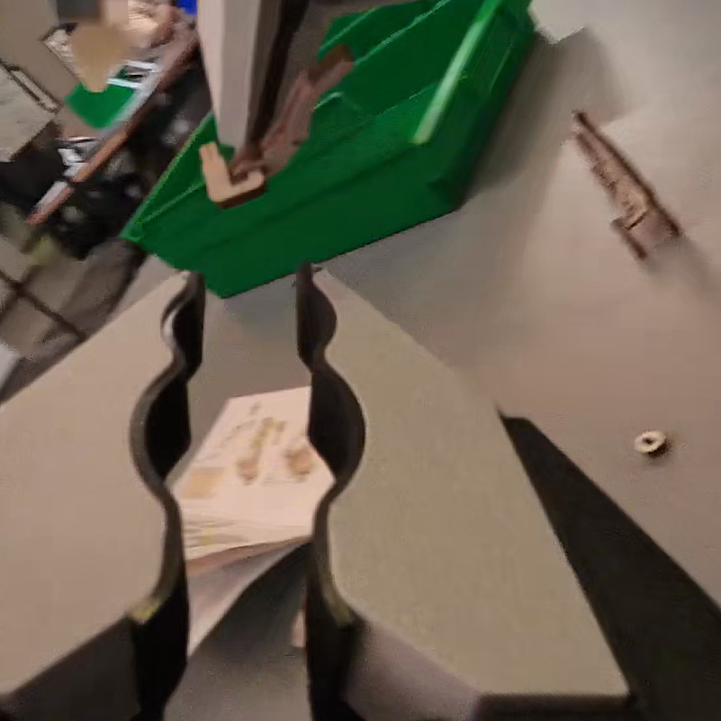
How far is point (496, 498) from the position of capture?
0.086 metres

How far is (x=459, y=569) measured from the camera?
7.6 cm

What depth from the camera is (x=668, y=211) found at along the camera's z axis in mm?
300

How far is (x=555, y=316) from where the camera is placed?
0.319 m

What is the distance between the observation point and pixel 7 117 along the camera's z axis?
5.530 ft

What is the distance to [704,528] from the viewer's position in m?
0.220

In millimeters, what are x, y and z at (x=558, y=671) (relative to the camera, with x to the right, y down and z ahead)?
(17, 28, 69)

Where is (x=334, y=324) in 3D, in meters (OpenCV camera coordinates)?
(-0.005, -0.005, 0.114)

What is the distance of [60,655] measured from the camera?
0.062 metres

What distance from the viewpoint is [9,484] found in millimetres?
79

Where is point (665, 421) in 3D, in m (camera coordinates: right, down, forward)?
(0.094, 0.020, 0.251)

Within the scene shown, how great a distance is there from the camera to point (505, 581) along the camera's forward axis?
7.6 centimetres
